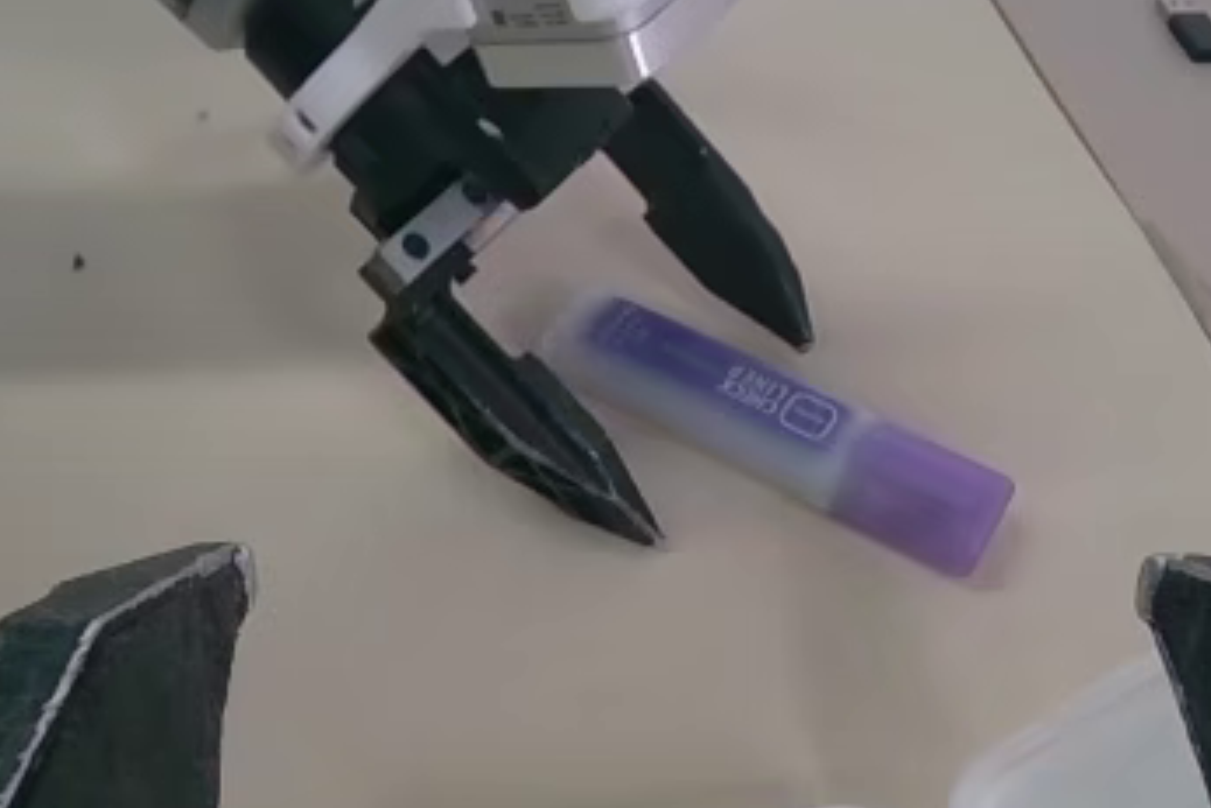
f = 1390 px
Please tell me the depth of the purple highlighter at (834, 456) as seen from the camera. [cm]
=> Roughly 30.6 cm.
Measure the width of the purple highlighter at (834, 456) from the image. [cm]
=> roughly 2.3 cm
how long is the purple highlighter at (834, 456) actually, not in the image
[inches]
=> I'd guess 4.3 in.
